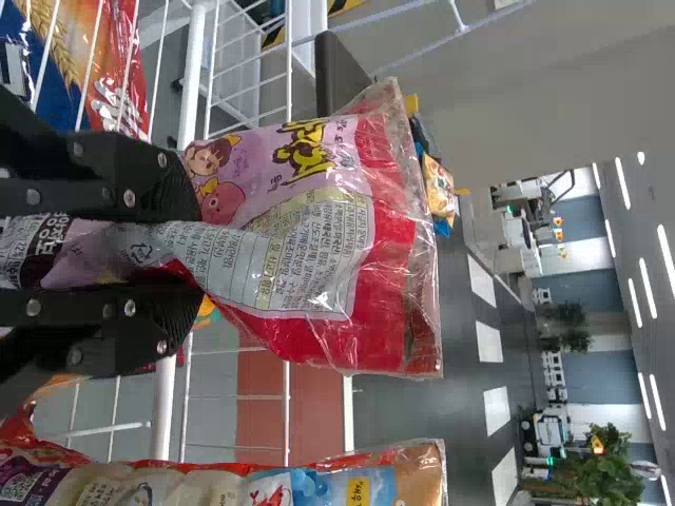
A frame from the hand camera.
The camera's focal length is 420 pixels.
1. Is the separation between the point at (428, 194) and the camera under 2 metres? Return a boolean.
True
2. Is the separation between the point at (93, 189) and the camera under 0.2 metres? Return a boolean.
True
3. Please determine how far apart the point at (93, 189) and the point at (428, 194) are.
Roughly 1.19 metres.
